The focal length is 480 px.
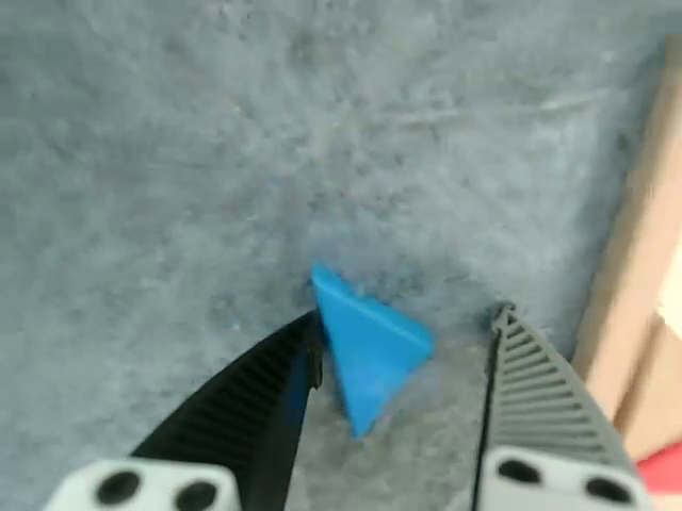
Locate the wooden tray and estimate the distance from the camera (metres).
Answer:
[629,267], 0.106 metres

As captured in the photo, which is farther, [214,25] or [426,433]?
[426,433]

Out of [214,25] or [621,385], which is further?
[621,385]

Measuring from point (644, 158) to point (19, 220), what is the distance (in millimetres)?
138

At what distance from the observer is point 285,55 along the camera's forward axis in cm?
9.6

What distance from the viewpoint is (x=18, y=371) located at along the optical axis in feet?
0.425

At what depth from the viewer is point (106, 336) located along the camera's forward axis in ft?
0.407

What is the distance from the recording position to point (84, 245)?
4.48 inches

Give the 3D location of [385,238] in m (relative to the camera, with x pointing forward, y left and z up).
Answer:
(0.111, -0.010, 0.004)

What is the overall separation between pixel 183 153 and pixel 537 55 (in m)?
0.075

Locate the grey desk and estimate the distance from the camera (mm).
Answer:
[214,128], 102 mm

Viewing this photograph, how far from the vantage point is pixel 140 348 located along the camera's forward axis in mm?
125

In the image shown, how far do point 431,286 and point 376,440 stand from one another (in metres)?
0.050

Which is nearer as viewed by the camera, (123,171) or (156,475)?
(156,475)

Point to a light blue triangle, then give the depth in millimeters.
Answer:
[368,357], 118 millimeters

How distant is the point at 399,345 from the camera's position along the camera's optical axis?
0.380 feet

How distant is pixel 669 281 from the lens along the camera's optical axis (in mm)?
111

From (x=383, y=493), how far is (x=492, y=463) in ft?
0.266

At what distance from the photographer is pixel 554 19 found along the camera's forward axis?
0.303 feet

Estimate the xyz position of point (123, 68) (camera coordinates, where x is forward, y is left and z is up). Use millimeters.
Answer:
(98, 44, 38)
